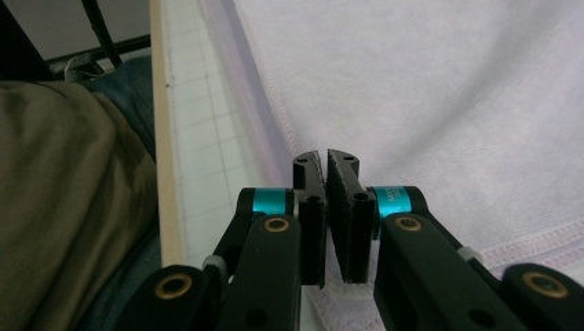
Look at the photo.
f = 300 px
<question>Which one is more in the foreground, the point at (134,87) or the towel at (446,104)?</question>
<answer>towel at (446,104)</answer>
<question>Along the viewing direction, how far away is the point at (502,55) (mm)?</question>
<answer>179</answer>
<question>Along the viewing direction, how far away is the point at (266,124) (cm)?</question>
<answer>16.9</answer>
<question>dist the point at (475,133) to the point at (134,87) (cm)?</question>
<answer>34.2</answer>
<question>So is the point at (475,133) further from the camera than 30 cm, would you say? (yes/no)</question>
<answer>No.</answer>
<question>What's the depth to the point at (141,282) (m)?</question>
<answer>0.224</answer>
